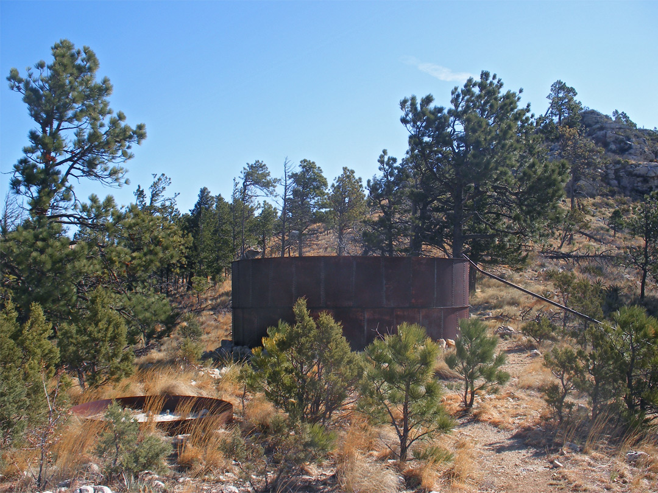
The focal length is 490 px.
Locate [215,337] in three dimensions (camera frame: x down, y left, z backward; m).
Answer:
(4.00, 4.99, -21.39)

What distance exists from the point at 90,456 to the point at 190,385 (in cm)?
342

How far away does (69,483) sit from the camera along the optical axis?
198 inches

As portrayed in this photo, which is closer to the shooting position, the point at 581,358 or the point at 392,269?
the point at 581,358

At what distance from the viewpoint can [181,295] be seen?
32094 mm

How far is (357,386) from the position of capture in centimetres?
652

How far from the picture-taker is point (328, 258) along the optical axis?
12648 millimetres

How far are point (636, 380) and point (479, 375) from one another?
2287 mm

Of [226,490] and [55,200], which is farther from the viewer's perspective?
[55,200]

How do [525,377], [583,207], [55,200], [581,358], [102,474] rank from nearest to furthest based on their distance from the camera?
[102,474]
[581,358]
[525,377]
[55,200]
[583,207]

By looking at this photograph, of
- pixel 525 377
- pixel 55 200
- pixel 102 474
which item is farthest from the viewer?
pixel 55 200

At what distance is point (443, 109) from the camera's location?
21.0 metres

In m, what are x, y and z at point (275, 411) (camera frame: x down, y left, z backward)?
(2.50, 0.82, -7.40)

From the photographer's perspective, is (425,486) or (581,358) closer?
(425,486)

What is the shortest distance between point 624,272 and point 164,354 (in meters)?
28.1

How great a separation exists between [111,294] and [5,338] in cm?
340

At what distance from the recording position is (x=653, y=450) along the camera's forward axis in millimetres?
6426

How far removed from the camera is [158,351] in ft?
57.4

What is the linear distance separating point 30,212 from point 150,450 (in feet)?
30.2

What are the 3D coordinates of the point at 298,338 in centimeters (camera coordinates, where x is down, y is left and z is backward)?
(118, 40, -625)

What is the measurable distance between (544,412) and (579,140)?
4857cm

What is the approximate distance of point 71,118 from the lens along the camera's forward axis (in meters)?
12.9

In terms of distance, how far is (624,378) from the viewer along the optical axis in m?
7.23
